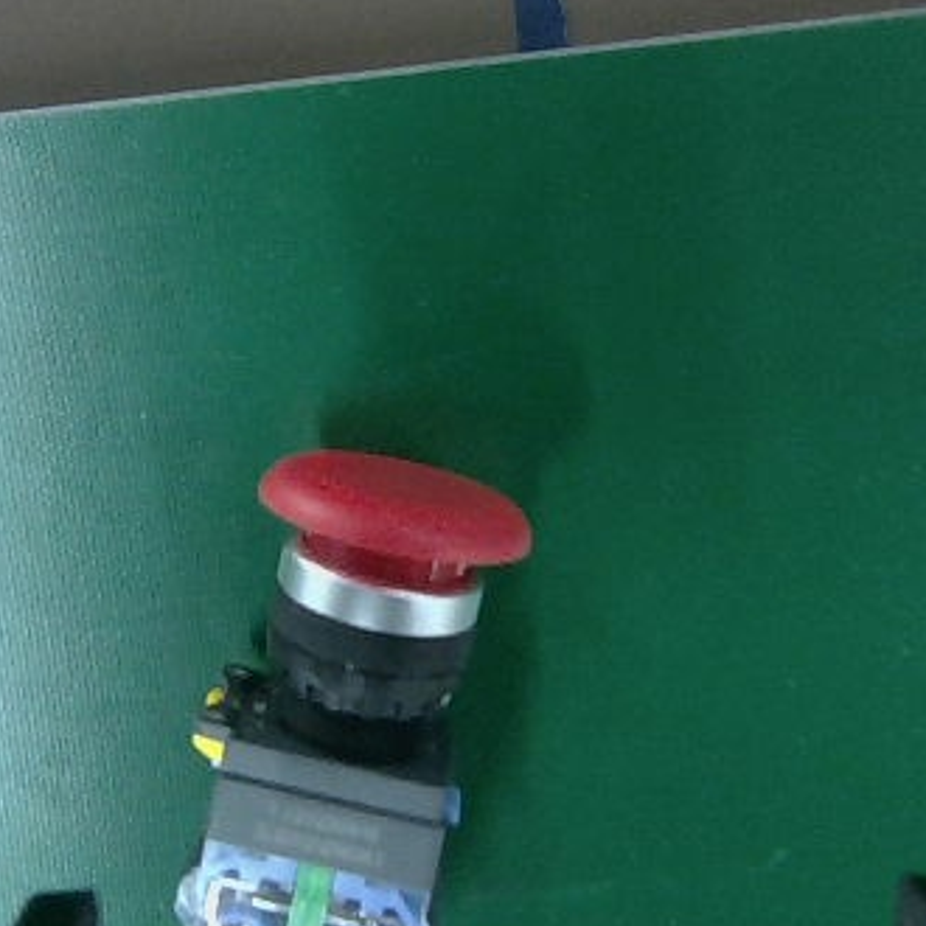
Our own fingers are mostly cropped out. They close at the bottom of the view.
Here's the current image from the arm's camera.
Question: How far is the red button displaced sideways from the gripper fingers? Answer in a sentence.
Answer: I'd say 0.4 inches left.

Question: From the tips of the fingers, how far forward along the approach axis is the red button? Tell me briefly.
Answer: 1.0 inches along the approach axis.

